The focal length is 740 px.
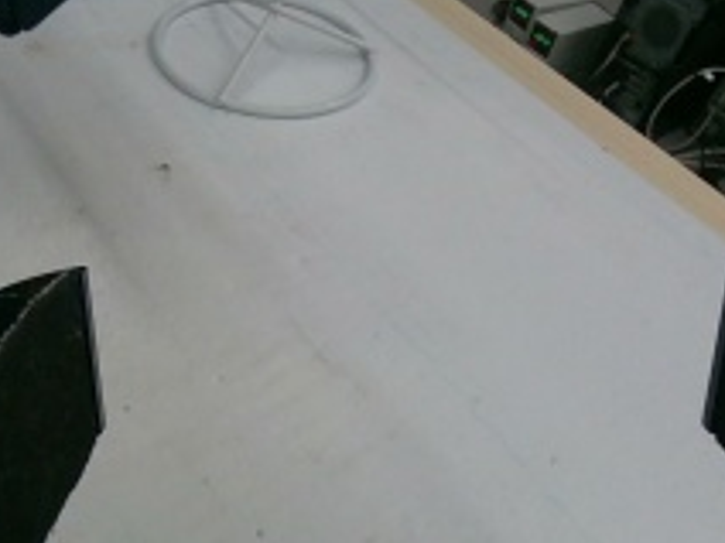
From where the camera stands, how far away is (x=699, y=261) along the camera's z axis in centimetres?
40.2

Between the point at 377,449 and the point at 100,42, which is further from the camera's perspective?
the point at 100,42

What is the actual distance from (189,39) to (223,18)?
1.42 inches

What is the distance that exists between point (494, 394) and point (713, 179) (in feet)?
4.826

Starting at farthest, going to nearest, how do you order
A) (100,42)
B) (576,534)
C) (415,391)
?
(100,42) > (415,391) > (576,534)

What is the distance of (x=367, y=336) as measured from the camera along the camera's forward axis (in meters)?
0.324

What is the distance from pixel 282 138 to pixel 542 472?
22.1cm

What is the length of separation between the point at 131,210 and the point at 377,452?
16.3cm

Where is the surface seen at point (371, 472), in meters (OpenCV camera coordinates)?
(0.003, 0.076, 0.279)

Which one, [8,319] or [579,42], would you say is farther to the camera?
[579,42]

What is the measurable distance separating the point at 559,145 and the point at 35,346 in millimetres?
415

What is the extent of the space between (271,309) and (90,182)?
4.49 inches

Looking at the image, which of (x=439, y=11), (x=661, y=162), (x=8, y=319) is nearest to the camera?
(x=8, y=319)

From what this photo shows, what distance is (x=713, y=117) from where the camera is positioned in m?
1.650

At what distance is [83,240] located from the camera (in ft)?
1.074

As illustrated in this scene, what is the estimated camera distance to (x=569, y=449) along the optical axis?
0.305 meters

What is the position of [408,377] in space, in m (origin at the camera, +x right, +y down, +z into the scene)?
(0.019, 0.045, 0.313)

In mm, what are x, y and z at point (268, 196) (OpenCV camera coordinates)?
(-48, -38, 372)

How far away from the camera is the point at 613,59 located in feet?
5.200

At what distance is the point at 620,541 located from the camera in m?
0.281

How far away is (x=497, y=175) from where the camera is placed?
421mm

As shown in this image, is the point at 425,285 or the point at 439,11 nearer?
the point at 425,285

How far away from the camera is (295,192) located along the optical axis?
0.377 meters
